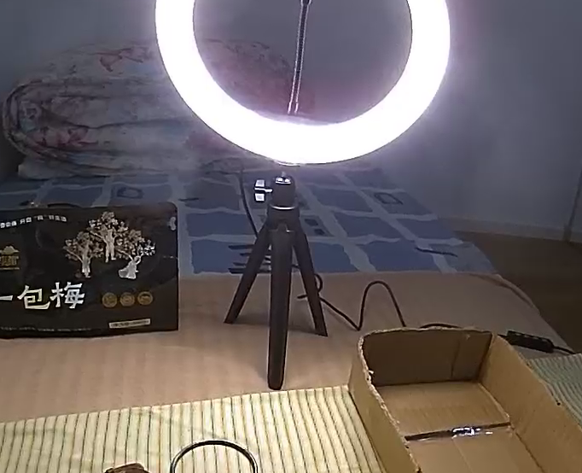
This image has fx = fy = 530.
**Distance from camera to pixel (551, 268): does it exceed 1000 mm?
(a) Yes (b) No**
(a)

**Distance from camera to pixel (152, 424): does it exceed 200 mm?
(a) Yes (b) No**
(a)

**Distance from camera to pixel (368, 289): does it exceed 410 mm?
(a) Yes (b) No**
(a)

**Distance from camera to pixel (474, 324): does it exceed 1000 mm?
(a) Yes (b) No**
(b)

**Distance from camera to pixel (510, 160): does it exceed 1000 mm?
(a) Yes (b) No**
(a)

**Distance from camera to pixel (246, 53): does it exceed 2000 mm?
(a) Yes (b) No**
(b)

